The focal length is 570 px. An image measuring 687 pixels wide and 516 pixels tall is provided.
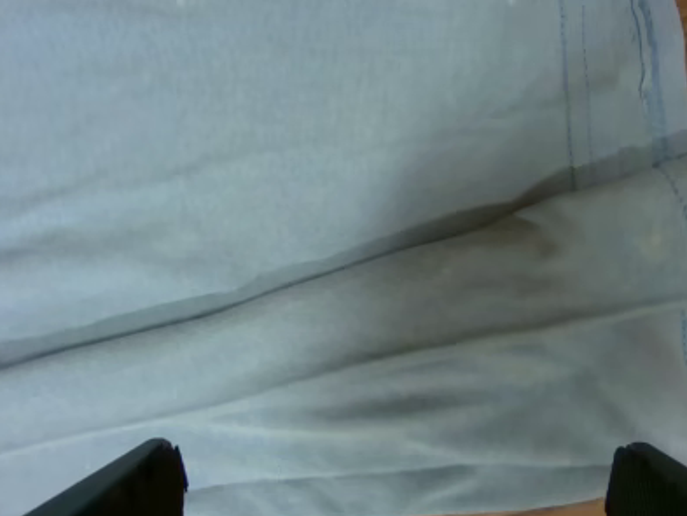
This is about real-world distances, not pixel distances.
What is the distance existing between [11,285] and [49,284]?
18 mm

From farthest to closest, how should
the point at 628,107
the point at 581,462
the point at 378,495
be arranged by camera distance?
the point at 378,495 > the point at 581,462 > the point at 628,107

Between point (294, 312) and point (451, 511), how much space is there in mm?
111

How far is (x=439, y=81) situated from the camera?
190mm

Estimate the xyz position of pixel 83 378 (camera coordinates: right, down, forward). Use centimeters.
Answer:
(-11.3, 5.3, 25.8)

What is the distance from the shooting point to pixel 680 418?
0.206m

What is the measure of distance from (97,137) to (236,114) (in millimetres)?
56

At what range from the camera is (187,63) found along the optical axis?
206 mm

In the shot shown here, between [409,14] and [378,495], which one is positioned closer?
[409,14]

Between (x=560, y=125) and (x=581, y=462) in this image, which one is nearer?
(x=560, y=125)

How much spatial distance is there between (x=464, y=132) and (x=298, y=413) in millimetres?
133

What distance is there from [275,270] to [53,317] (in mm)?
103

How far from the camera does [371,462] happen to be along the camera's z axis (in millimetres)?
241

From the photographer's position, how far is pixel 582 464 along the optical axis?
22.0 centimetres

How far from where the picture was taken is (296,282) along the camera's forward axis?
0.733 feet

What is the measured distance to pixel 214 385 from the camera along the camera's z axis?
0.245m

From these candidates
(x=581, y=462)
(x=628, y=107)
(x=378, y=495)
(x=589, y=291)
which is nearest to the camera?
(x=628, y=107)

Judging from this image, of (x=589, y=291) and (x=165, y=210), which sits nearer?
(x=589, y=291)

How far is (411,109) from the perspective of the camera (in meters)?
0.194

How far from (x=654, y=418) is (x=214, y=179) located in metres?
0.192

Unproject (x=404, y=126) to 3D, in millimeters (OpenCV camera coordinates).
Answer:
(22, -46, 197)

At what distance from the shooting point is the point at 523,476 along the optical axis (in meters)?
0.227

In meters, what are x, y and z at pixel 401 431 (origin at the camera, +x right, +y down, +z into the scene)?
(0.024, 0.072, 0.233)
